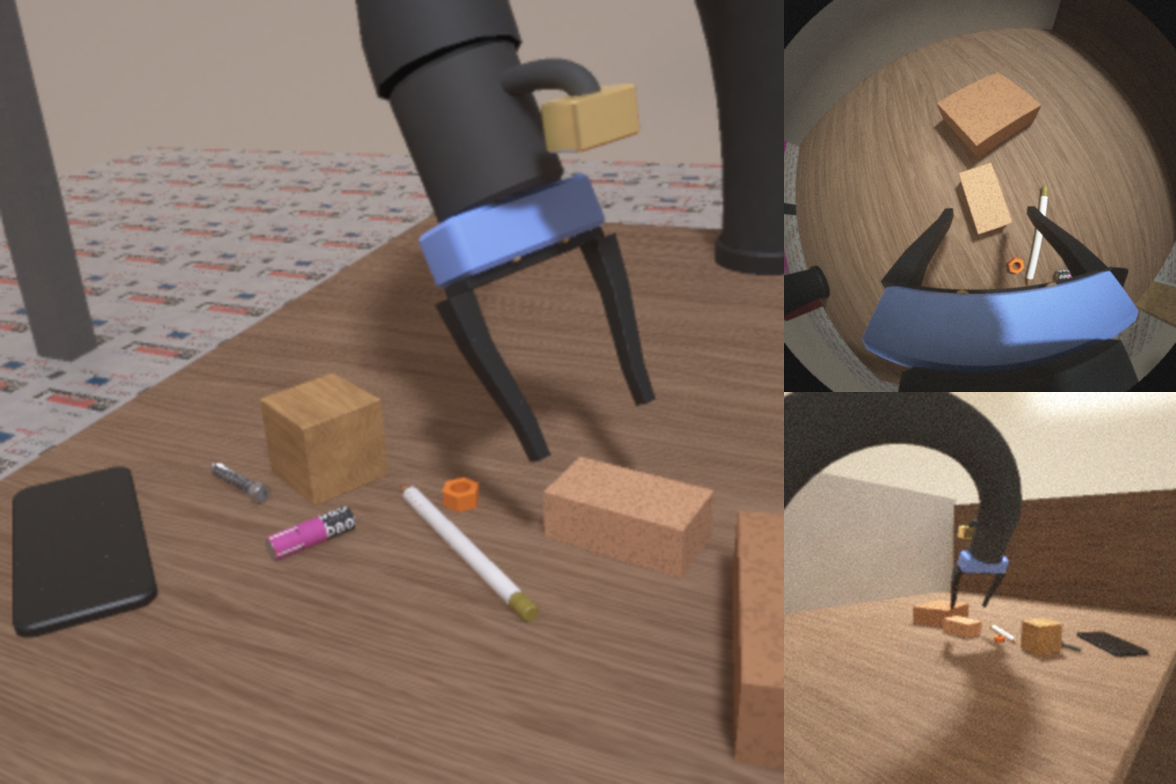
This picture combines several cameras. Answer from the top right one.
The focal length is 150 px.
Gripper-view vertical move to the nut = Down
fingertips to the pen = 9.1 centimeters
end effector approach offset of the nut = 1.2 centimeters
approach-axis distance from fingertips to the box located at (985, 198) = 3.6 centimeters
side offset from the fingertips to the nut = Right by 4.3 centimeters
